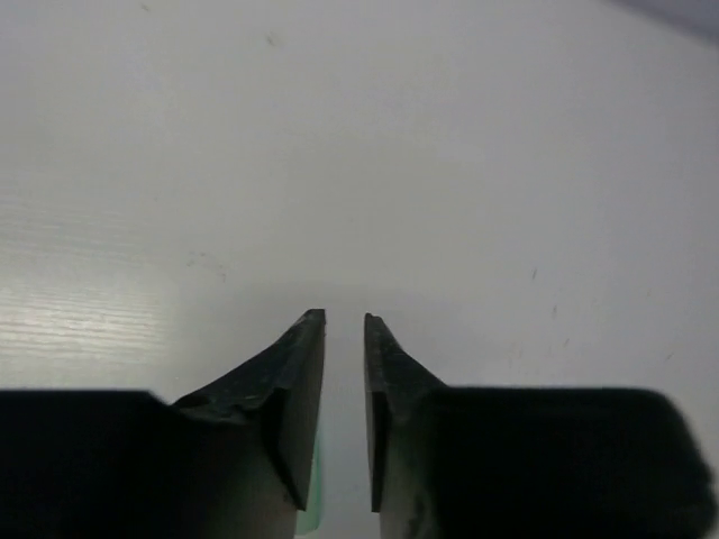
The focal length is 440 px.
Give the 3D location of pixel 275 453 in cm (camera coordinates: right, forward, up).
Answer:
(-1.1, 5.7, -2.3)

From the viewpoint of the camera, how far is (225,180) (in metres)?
0.29

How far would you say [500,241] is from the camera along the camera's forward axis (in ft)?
1.18

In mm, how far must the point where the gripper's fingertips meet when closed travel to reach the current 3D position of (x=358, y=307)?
160

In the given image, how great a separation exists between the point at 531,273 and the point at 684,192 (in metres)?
0.23

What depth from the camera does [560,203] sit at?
0.39 m

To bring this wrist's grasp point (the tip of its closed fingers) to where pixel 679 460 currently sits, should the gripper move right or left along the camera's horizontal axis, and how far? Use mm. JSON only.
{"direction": "right", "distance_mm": 29}

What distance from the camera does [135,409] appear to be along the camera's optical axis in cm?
3.3

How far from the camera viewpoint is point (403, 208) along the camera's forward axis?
33.1cm

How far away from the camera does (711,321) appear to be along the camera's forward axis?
0.45m

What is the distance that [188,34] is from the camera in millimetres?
287

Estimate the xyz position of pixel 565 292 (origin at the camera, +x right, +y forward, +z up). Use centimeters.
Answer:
(17.8, 37.9, -1.6)

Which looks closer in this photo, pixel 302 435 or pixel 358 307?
pixel 302 435

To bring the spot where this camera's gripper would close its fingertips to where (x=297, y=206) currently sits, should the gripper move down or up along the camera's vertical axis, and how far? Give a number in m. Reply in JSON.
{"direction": "up", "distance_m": 0.063}

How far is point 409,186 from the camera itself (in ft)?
1.10

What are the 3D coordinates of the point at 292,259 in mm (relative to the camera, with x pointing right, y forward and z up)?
(-45, 296, 9)

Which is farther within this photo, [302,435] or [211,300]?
[211,300]

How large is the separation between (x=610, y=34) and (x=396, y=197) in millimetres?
311

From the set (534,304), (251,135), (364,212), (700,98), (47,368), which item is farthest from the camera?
(700,98)

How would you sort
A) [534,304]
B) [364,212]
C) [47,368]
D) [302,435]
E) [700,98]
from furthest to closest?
[700,98] → [534,304] → [364,212] → [47,368] → [302,435]

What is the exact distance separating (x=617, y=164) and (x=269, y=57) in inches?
13.19

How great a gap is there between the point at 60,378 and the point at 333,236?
18.2 cm

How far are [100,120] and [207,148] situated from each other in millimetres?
62

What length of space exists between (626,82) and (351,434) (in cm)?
43.2

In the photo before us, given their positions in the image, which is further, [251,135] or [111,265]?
[251,135]

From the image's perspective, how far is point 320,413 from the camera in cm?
29.2

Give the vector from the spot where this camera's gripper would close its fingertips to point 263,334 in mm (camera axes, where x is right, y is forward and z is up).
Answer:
(-56, 135, -22)
